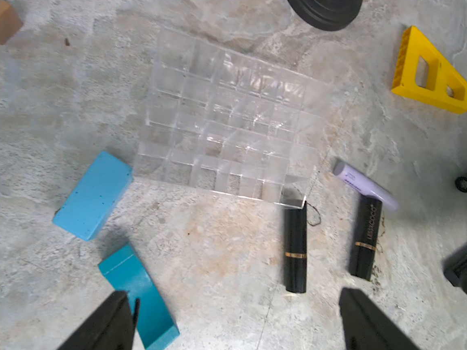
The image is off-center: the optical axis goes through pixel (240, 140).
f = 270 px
so where's the pale lilac tube relative to the camera? x, y, z please, in centimeters, axes x forward, y right, z down.
[29.3, 11.7, 2.4]
